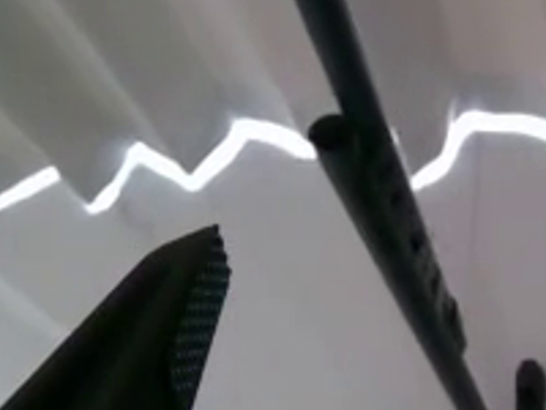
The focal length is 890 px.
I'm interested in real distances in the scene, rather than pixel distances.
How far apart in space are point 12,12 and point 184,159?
0.315 metres

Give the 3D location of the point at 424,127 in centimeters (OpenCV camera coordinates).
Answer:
(21.6, -11.1, 126.7)

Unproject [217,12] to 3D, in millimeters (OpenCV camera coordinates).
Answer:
(-64, -248, 1225)

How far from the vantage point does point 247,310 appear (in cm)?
127.7

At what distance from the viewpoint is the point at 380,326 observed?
1.196 metres

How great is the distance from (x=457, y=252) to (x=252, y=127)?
389 millimetres

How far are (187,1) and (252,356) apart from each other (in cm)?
47.2

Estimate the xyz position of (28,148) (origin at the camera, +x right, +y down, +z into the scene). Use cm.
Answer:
(-34.6, -7.9, 144.3)

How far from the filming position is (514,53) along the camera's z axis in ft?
3.911

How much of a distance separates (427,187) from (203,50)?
0.360 metres

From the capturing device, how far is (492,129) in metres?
1.291

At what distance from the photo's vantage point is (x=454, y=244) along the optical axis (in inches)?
48.23

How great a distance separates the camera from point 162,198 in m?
1.443

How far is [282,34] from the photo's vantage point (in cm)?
122.5

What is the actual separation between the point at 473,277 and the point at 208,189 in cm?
44.4

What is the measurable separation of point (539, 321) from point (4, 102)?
781 mm

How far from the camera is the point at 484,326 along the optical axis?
1141 mm

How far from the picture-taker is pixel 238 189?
1398 mm
